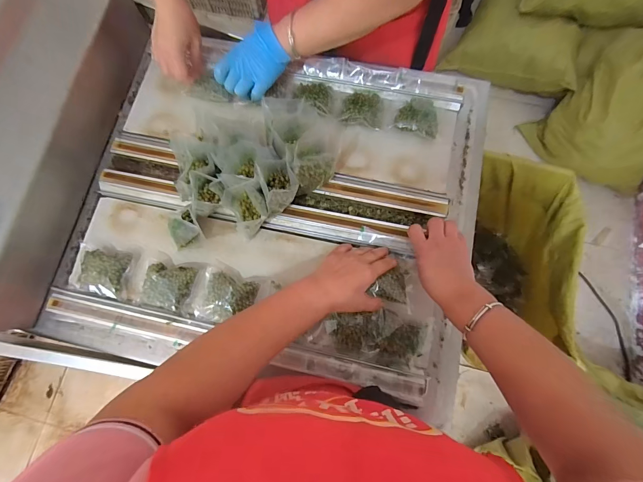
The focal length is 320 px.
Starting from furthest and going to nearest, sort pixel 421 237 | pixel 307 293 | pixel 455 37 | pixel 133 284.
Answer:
pixel 455 37
pixel 133 284
pixel 421 237
pixel 307 293

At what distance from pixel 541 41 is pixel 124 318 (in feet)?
5.18

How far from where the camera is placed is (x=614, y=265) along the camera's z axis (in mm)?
1186

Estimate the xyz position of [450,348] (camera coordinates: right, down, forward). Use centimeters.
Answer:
(20.5, 17.1, 50.4)

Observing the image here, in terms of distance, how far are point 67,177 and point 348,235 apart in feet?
1.60

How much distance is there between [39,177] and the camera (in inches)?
19.53

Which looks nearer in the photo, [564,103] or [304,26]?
[304,26]

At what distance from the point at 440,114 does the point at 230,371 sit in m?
0.52

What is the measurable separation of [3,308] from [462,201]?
0.76 metres

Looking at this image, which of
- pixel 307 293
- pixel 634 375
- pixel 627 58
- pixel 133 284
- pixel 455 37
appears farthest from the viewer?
pixel 455 37

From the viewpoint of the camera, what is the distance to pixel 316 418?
0.22 metres

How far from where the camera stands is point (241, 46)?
0.51m

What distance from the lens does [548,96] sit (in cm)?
129.0

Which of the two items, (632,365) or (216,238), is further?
(632,365)

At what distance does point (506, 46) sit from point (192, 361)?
155.2 cm

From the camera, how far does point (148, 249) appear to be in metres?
0.54

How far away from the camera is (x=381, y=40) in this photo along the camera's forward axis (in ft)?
1.82

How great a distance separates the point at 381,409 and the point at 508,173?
1.964 ft

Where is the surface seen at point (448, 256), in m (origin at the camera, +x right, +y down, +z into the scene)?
(0.175, 0.022, 0.437)

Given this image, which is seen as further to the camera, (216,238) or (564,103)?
(564,103)

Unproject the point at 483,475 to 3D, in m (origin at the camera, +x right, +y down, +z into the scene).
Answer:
(0.101, 0.146, 0.197)

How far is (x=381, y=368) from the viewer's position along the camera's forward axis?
46.8 cm

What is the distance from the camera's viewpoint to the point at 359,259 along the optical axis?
0.45 metres
